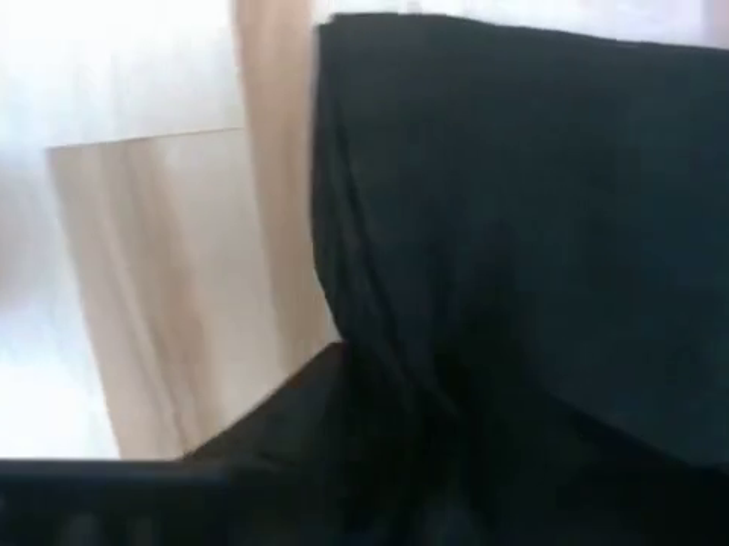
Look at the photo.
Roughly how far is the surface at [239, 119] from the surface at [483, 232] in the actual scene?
Roughly 5.7 cm in a straight line.
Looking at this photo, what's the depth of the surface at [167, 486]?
I'd say 3.5 cm.
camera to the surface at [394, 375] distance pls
Maybe 11.0 cm.
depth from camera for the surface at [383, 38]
9.9 cm, roughly.
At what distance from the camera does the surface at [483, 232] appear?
Estimated at 10.8 cm.
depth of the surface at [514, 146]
Somewhere near 10.3 cm.
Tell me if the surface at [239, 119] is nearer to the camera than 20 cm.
Yes.
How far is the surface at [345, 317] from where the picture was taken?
Roughly 11.1 cm from the viewpoint.
